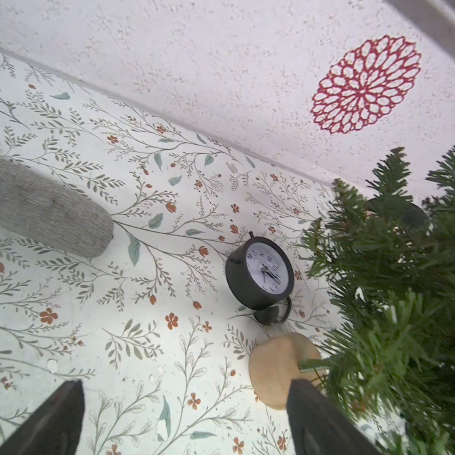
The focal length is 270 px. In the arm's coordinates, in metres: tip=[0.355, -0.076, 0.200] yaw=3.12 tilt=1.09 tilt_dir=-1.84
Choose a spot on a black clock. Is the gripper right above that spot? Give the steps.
Black clock: at (261, 272)
Going straight down, the gripper lands at: (100, 413)
Error right in the picture ≈ 0.165 m
Error up in the picture ≈ 0.144 m
Picture right, in the arm's axes = (cos(yaw), sin(yaw)) = (cos(3.12), sin(3.12)) = (-1.000, 0.022)
Picture up, in the arm's axes = (-sin(yaw), cos(yaw)) = (-0.022, -1.000)
Move = error right · picture right + error up · picture up = 0.165 · (-1.000, 0.022) + 0.144 · (-0.022, -1.000) = (-0.168, -0.140) m
Target = tip + move = (0.355, -0.076) + (-0.168, -0.140) = (0.187, -0.216) m
Length of the move = √((-0.168)² + (-0.140)²) = 0.219 m
Lined up (within 0.02 m)? 0.219 ≥ 0.02, so no
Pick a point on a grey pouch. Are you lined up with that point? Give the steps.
Grey pouch: at (28, 207)
Going straight down, the gripper lands at: (100, 413)
Error right in the picture ≈ -0.100 m
Error up in the picture ≈ 0.157 m
Picture right, in the arm's axes = (cos(yaw), sin(yaw)) = (cos(3.12), sin(3.12)) = (-1.000, 0.022)
Picture up, in the arm's axes = (-sin(yaw), cos(yaw)) = (-0.022, -1.000)
Move = error right · picture right + error up · picture up = -0.100 · (-1.000, 0.022) + 0.157 · (-0.022, -1.000) = (0.097, -0.159) m
Target = tip + move = (0.355, -0.076) + (0.097, -0.159) = (0.452, -0.235) m
Length of the move = √(0.097² + (-0.159)²) = 0.186 m
Lined up (within 0.02 m)? 0.186 ≥ 0.02, so no
